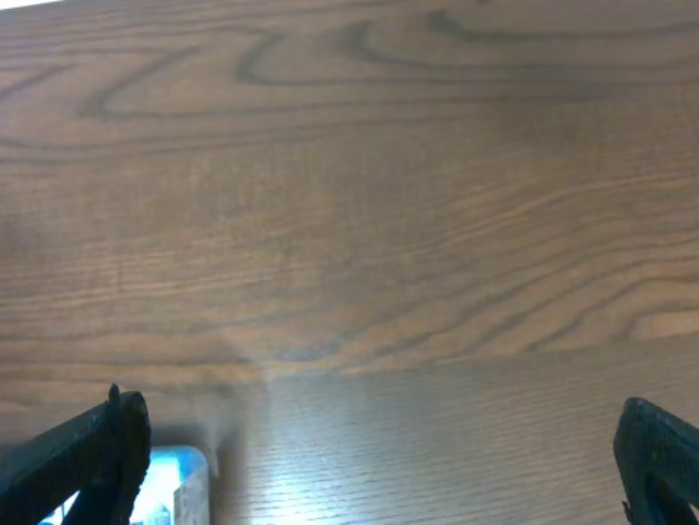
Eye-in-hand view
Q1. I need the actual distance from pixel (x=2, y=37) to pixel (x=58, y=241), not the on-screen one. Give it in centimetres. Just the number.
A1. 19.6

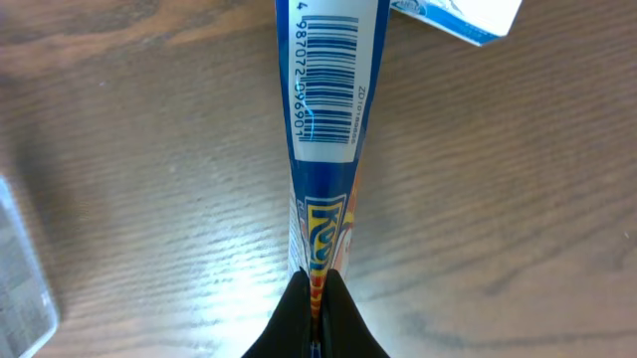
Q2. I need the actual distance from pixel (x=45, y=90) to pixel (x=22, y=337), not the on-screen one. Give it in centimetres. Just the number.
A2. 13.1

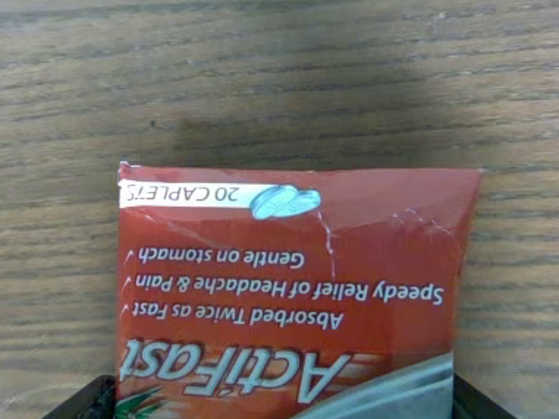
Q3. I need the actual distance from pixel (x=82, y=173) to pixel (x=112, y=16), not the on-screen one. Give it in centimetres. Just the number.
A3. 4.8

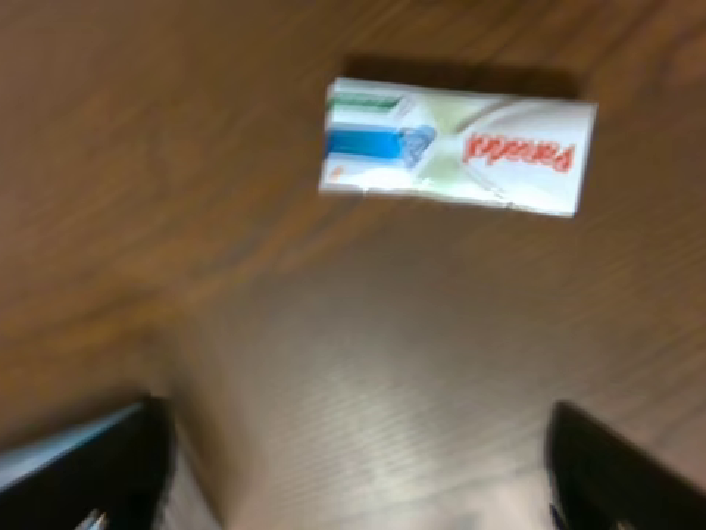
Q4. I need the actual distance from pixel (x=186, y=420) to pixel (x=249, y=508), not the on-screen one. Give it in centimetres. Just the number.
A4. 7.0

